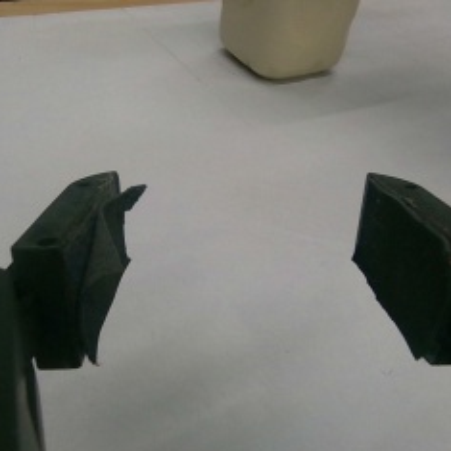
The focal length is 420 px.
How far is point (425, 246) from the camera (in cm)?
8.4
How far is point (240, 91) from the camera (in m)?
0.301
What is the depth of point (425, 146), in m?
0.274
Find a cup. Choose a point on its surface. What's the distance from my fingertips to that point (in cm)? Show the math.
Where the fingertips would meet: at (239, 212), depth ~ 10.8 cm
Cup: at (288, 39), depth ~ 28.8 cm
Forward = object depth - fingertip depth = 28.8 - 10.8 = 18.0 cm
Right of the fingertips ~ 4.2 cm
Down from the fingertips ~ -12.8 cm
Straight-line distance = sqrt(forward**2 + right**2 + down**2) = sqrt(18.0**2 + 4.2**2 + (-12.8)**2) = 22.5 cm
